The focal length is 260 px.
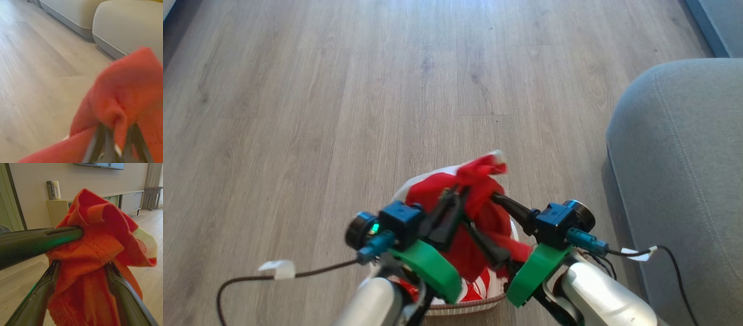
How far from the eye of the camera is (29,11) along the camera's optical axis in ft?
9.499

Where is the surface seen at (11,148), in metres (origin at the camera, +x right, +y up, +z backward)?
(-0.243, -0.235, -0.950)

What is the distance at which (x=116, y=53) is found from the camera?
1.685 metres

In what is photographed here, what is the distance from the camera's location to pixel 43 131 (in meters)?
1.045

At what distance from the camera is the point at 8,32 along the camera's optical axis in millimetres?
2188

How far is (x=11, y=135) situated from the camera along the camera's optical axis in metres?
1.018

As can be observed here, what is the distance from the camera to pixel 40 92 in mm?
1330

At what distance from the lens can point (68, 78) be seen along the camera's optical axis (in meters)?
1.494

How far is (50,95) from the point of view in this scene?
130.3 cm

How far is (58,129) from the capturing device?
1.060m

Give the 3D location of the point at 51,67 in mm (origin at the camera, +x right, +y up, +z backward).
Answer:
(-174, 81, -1608)
